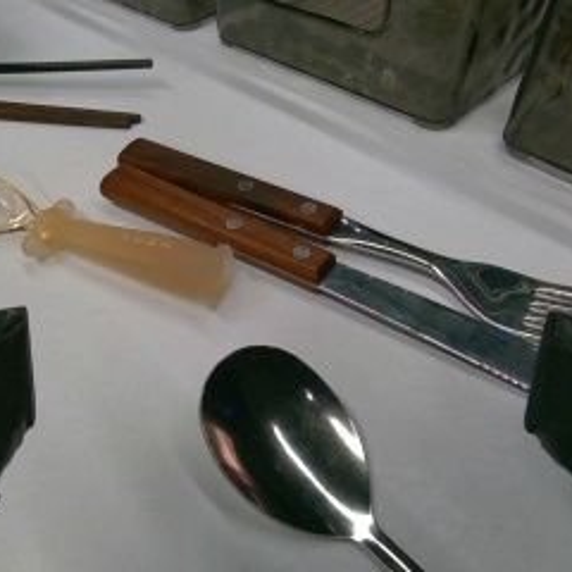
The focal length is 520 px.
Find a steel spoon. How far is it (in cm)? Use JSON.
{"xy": [287, 442], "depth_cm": 12.4}
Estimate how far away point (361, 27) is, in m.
0.216
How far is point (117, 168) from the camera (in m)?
0.208
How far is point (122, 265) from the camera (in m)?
0.179
